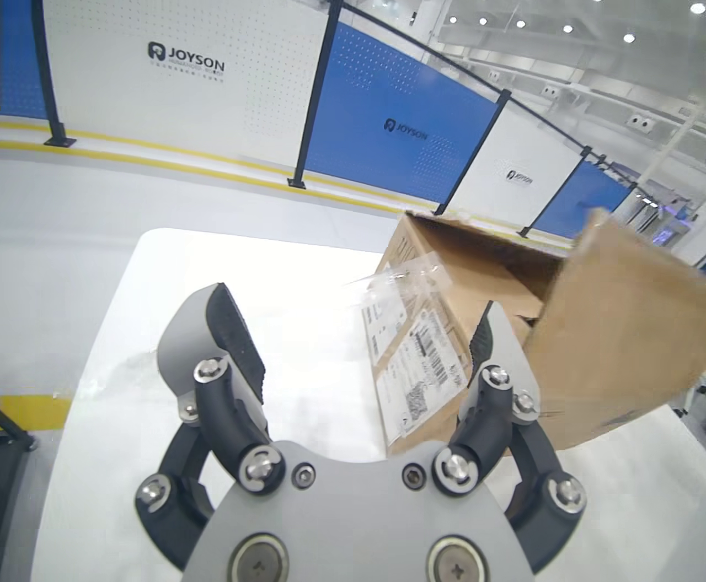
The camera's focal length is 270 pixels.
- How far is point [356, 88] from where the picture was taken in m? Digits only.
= 1.73
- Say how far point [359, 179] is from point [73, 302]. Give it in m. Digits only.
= 1.96
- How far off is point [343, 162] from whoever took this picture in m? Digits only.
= 2.08
